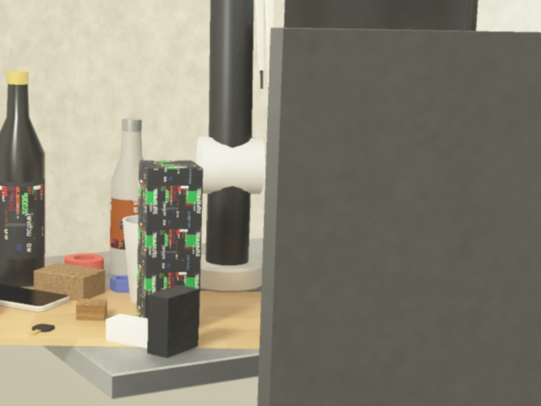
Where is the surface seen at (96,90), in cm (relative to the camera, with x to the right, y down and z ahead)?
(-66.3, -43.1, 458.0)

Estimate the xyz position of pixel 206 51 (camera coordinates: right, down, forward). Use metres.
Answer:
(-0.228, -0.541, 4.275)

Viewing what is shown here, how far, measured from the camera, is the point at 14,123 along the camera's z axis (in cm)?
167.3

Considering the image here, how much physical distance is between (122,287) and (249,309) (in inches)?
7.52

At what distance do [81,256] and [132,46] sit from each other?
107.40 inches

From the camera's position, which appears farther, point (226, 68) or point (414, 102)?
point (226, 68)

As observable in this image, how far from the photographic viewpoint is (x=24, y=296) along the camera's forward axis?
5.293 ft

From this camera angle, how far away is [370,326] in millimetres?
1056

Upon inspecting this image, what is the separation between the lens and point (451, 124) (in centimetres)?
106.4

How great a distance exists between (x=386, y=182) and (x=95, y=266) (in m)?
0.839

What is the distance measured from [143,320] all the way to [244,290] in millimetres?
282

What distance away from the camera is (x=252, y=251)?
1978 millimetres

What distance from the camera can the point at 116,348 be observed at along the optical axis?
1.425 metres

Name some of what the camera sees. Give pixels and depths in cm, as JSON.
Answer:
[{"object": "box", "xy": [70, 281], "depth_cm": 163.2}]

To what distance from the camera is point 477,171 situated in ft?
3.571

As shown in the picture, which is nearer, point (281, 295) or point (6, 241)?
point (281, 295)

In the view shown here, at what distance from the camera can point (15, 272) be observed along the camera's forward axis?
1.691 m

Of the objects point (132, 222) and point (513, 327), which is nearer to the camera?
point (513, 327)
